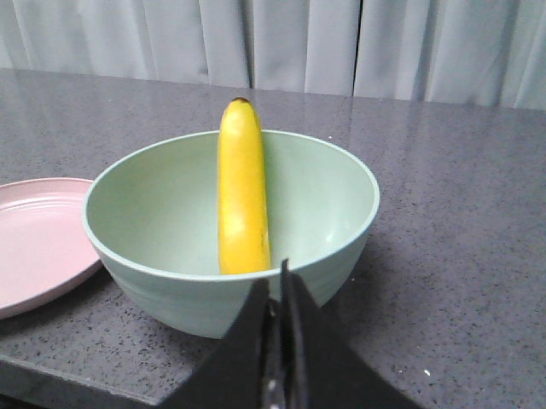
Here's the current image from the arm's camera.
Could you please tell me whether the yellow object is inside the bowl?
Yes, the yellow object is inside the bowl.
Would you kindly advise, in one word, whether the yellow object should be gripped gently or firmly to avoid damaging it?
Gently
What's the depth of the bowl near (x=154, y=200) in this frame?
Maybe 35.2 cm.
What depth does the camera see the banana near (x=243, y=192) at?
Roughly 33.0 cm.
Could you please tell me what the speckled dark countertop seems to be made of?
Stone, possibly granite
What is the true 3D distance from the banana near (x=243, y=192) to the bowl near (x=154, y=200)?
Close to 7.9 cm.
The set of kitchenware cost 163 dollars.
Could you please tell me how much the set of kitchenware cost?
163 dollars
